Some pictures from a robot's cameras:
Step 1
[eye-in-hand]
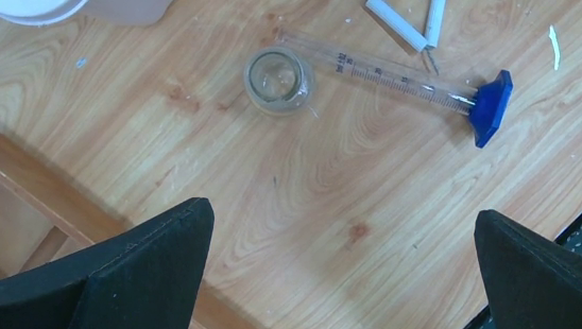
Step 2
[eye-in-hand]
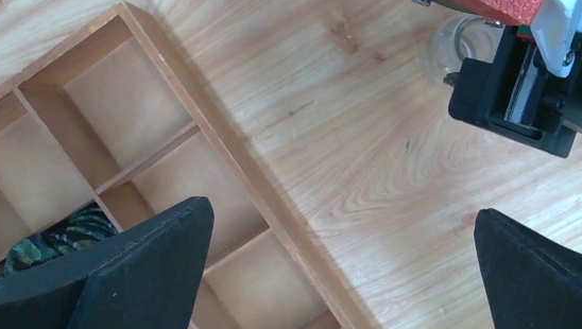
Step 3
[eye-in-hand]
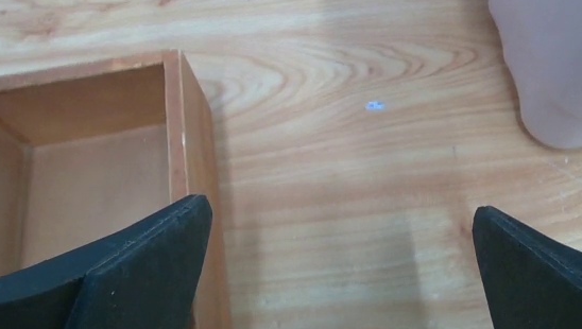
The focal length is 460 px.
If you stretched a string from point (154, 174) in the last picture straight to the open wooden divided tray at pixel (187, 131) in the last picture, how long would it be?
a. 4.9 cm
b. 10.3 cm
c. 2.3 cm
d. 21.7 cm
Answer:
a. 4.9 cm
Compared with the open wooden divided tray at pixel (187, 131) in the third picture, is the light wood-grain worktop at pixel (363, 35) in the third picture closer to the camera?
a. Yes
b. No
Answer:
b. No
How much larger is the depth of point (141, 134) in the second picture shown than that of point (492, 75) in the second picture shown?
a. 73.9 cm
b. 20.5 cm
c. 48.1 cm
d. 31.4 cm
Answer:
b. 20.5 cm
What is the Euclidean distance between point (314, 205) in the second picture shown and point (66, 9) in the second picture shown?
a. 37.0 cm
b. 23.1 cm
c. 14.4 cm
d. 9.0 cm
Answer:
b. 23.1 cm
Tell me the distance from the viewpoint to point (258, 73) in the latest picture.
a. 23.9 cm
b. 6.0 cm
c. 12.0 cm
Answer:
a. 23.9 cm
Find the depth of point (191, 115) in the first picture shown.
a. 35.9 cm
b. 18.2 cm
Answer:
a. 35.9 cm
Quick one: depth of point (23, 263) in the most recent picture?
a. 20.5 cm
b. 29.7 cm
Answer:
a. 20.5 cm
